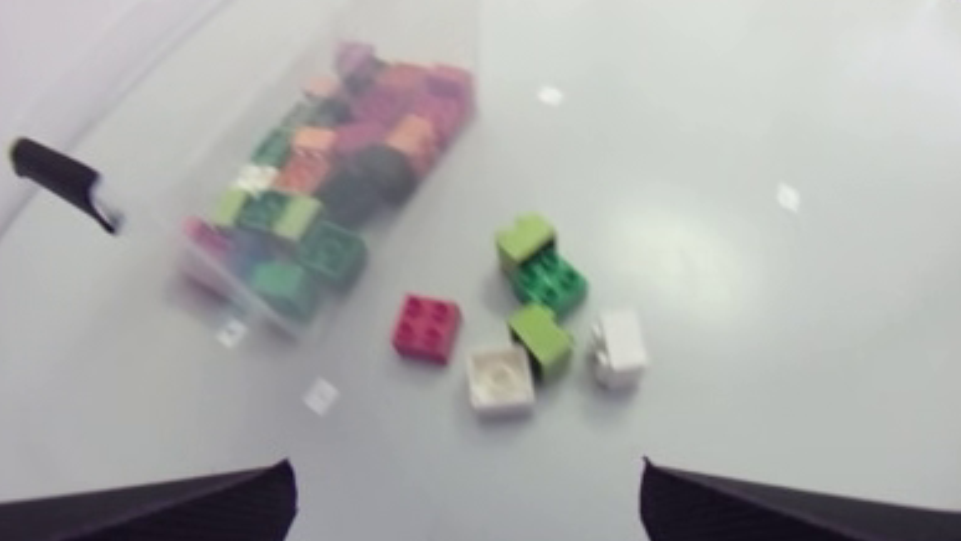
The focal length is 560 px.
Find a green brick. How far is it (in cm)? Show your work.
Pixel: (542, 336)
Edge pixels: (525, 309), (562, 371)
Size in pixels = sqrt((562 - 525)^2 + (371 - 309)^2) = 72 px
Real size: about 3.8 cm
Depth = focal length * real size / size in pixels = 560 * 3.8 / 72 = 29.6 cm
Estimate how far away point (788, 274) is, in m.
0.319
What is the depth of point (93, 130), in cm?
27.6
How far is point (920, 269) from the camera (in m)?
0.306
